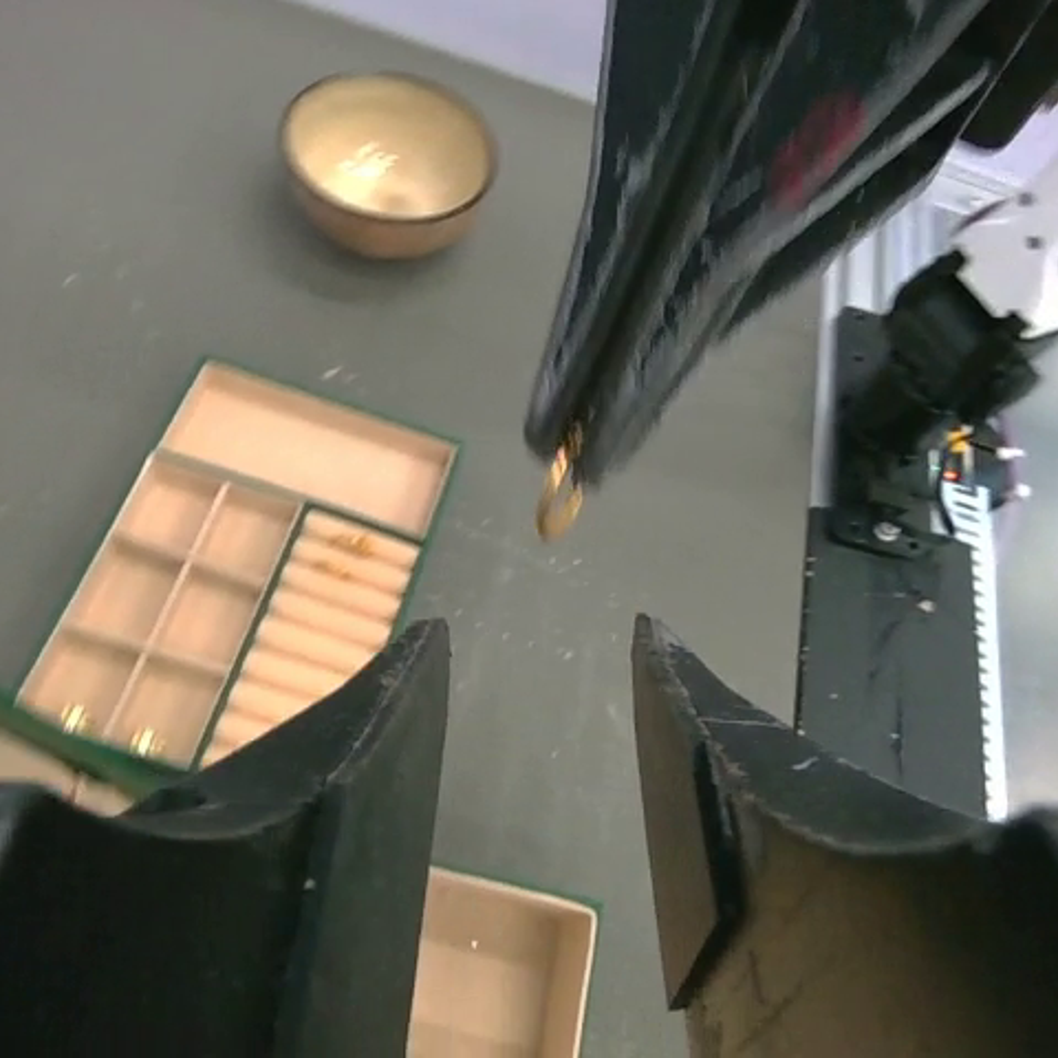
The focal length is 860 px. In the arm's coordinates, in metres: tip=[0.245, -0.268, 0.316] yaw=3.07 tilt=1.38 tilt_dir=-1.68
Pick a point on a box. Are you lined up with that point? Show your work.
Box: at (508, 948)
Going straight down, the gripper lands at: (433, 868)
Offset right in the picture ≈ 0.036 m
Offset up in the picture ≈ -0.035 m
Picture right, in the arm's axes = (cos(yaw), sin(yaw)) = (cos(3.07), sin(3.07)) = (-0.997, 0.072)
Picture up, in the arm's axes = (-sin(yaw), cos(yaw)) = (-0.072, -0.997)
Move = offset right × picture right + offset up × picture up = 0.036 × (-0.997, 0.072) + (-0.035) × (-0.072, -0.997) = (-0.033, 0.037) m
Goal = tip + move = (0.245, -0.268) + (-0.033, 0.037) = (0.212, -0.231) m
Distance to move = √((-0.033)² + 0.037²) = 0.050 m
Lined up (within 0.02 m)? 0.050 ≥ 0.02, so no
